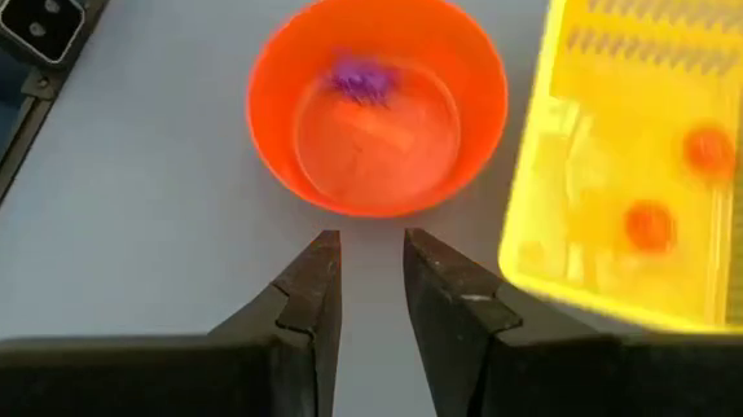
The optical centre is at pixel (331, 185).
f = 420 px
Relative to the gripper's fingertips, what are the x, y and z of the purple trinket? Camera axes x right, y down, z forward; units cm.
(0.8, -7.8, 12.7)

